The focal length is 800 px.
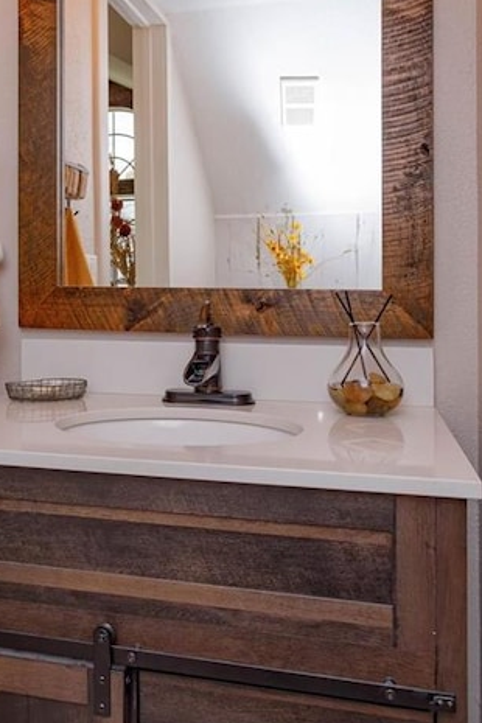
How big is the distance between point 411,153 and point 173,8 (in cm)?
56

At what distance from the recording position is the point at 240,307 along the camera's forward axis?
1578 millimetres

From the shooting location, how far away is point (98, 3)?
162 centimetres

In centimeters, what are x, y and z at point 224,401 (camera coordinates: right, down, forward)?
(-3, 7, 149)

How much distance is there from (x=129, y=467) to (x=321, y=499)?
24cm

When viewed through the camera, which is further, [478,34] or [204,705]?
[478,34]

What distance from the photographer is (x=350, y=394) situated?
139 cm

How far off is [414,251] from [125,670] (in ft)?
2.93

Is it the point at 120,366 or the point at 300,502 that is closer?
the point at 300,502

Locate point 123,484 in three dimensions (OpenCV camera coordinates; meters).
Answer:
(-0.16, 0.16, 1.05)

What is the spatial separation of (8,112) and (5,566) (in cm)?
103

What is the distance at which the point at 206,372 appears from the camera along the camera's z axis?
4.96 feet

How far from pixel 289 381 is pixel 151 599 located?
0.64m

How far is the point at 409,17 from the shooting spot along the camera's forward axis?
149 cm

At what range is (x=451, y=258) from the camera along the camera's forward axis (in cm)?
152

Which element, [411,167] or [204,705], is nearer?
[204,705]

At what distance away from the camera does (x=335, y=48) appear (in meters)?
1.52

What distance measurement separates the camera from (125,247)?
1.63m

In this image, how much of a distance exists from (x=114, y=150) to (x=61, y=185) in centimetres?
14

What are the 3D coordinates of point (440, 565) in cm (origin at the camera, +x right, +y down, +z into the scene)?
(23, 24, 97)

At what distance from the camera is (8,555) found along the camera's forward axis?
1.09 meters
